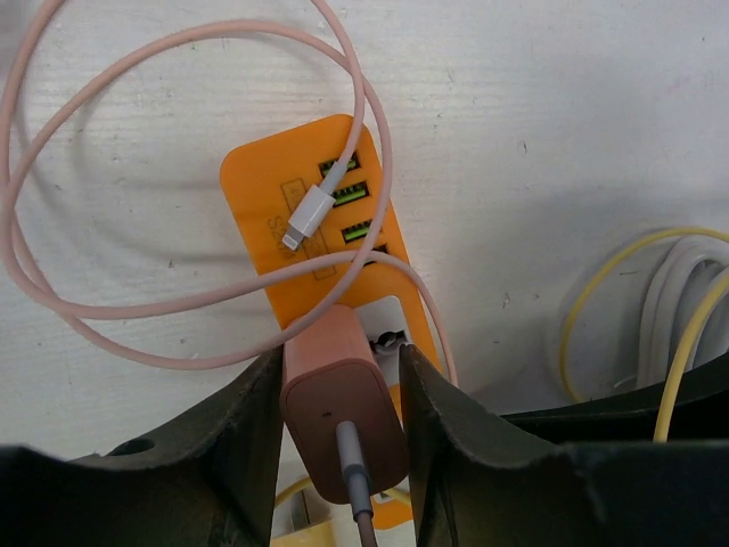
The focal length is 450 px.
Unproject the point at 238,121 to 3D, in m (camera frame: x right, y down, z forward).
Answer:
(-0.047, -0.055, 0.157)

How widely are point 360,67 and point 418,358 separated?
0.11 meters

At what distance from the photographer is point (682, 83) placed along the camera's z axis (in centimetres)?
18.7

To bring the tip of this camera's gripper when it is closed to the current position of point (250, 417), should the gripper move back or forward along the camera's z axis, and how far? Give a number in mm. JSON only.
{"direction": "back", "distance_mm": 59}

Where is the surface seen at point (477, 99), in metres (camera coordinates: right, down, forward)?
(0.041, -0.069, 0.171)

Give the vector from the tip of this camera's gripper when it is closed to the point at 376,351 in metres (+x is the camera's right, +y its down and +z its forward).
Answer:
(0.010, 0.001, 0.007)

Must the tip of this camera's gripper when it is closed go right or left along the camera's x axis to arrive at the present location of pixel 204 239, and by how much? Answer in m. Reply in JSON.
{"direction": "left", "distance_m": 0.054}

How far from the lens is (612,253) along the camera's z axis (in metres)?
0.20

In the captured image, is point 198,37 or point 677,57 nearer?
point 198,37

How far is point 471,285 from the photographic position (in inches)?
7.56

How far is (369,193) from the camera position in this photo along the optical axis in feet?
0.48

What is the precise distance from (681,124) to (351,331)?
0.17 meters

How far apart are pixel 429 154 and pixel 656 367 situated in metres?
0.15

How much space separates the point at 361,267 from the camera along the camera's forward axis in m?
0.14

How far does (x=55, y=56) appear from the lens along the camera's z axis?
0.14 m

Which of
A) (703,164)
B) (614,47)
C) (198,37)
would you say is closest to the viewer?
(198,37)

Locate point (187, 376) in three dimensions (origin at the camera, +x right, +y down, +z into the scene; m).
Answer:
(-0.074, 0.040, 0.178)

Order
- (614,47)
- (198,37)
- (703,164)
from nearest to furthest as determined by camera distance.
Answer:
(198,37) → (614,47) → (703,164)

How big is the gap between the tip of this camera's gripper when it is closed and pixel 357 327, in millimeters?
18

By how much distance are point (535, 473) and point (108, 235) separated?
6.45 inches

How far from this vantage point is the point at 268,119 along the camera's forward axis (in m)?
0.16

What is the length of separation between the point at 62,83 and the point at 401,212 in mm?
124

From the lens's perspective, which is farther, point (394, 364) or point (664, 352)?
point (664, 352)

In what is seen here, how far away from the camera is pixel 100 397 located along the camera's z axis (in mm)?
173

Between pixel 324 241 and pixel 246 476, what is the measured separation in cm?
7.9

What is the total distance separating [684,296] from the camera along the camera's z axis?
0.658ft

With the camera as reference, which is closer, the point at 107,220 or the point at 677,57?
the point at 107,220
